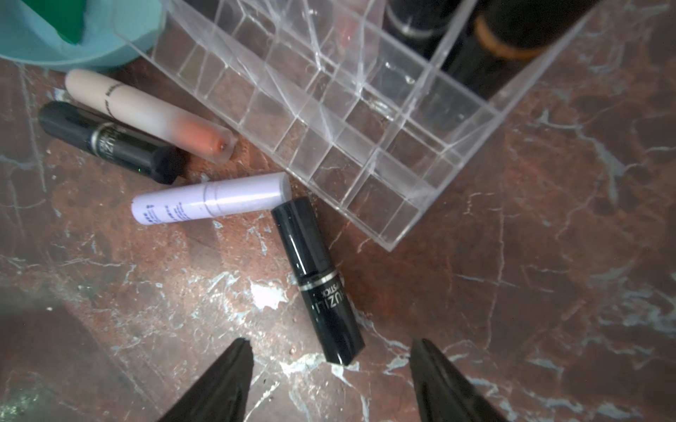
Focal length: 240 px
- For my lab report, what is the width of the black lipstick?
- ~2.0 cm
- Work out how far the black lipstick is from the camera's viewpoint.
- ~10.9 cm
